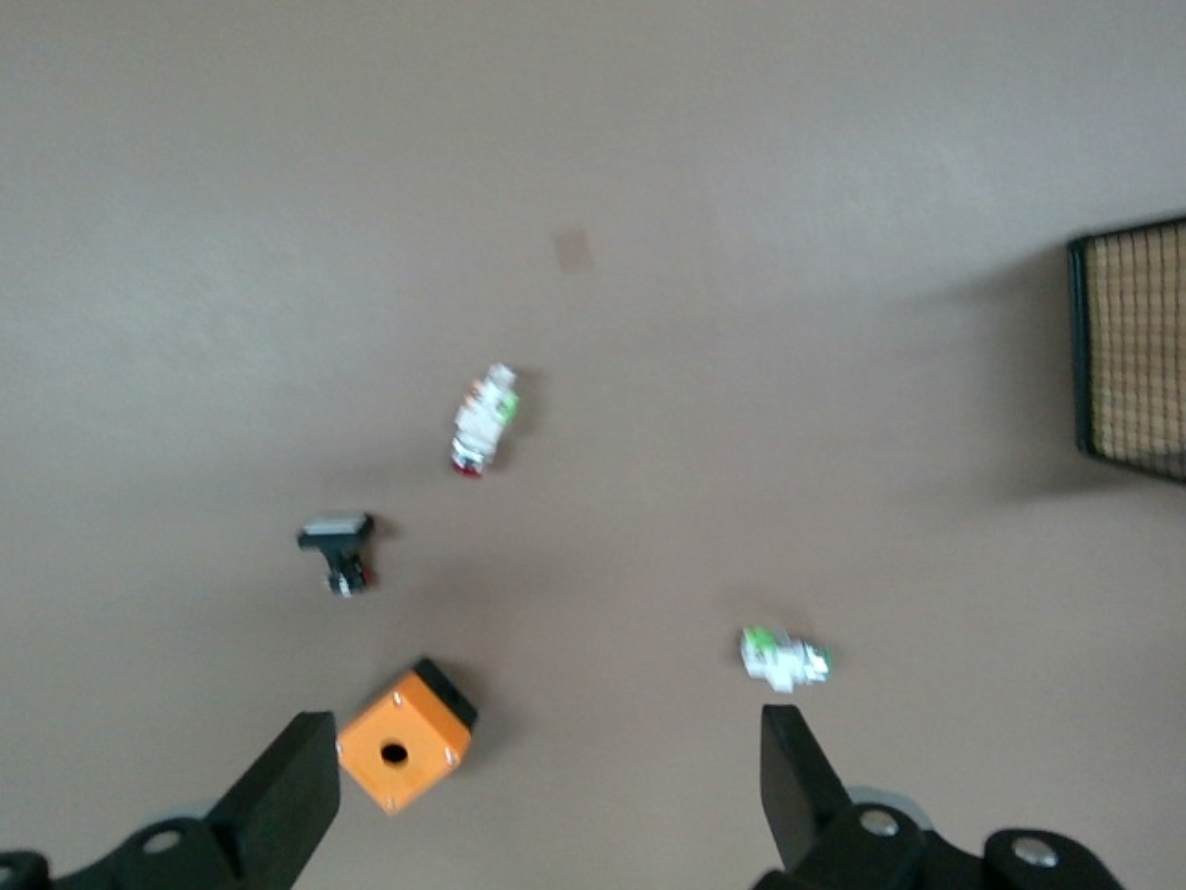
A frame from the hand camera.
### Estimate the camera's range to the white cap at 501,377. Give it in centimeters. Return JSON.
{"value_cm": 52.3}

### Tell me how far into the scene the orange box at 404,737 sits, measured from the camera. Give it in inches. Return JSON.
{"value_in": 20.8}

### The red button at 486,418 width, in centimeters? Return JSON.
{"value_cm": 3.9}

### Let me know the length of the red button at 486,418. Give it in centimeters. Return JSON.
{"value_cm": 8.2}

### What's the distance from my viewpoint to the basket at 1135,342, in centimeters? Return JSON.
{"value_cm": 48.3}

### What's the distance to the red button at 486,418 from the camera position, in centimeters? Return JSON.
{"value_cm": 51.2}

